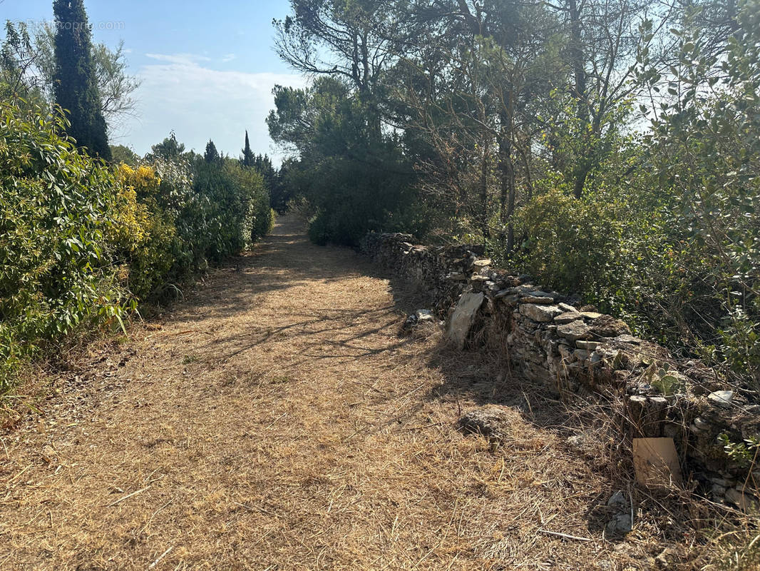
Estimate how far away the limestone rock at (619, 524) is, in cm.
206.4
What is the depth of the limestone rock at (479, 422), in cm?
311.9
